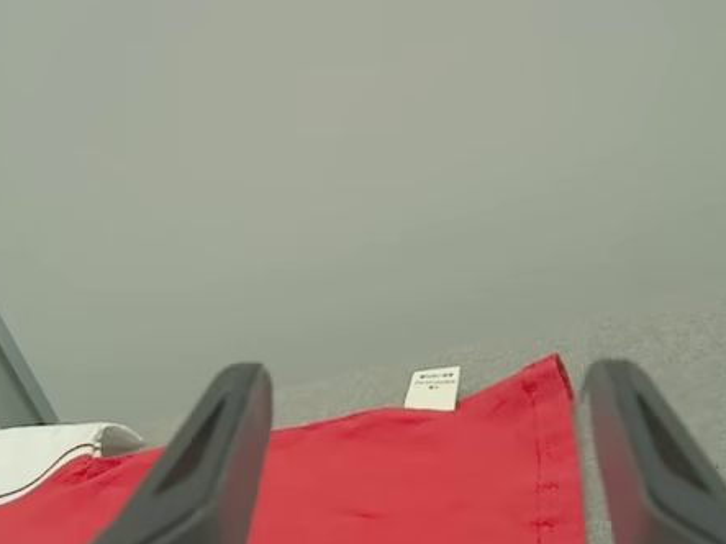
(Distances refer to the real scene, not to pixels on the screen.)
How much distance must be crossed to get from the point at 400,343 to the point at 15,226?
38.2 cm

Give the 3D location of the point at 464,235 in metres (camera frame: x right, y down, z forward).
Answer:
(0.090, -0.032, 0.710)

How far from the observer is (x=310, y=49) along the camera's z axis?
2.196ft

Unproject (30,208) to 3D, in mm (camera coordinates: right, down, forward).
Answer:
(-310, -58, 770)

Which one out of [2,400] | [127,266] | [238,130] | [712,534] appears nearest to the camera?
[712,534]

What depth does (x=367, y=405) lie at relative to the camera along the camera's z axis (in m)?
0.439

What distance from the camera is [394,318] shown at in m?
0.753

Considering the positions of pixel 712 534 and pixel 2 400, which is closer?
pixel 712 534

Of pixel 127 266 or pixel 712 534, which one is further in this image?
pixel 127 266

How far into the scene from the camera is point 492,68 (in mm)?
649

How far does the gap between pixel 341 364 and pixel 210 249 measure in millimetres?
165

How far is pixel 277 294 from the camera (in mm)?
764

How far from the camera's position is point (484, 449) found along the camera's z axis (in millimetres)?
345

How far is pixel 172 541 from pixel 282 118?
639mm

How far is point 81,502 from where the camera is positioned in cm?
40.4

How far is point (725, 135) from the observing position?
0.635 meters

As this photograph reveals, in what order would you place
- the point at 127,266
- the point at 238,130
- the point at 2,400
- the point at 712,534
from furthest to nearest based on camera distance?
the point at 2,400 → the point at 127,266 → the point at 238,130 → the point at 712,534

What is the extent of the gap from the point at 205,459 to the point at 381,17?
60.3 centimetres

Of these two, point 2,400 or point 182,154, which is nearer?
point 182,154

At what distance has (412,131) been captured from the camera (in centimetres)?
68.1

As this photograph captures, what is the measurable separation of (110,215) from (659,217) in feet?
1.610

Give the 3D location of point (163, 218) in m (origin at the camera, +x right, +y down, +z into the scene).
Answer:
(-0.183, -0.048, 0.753)
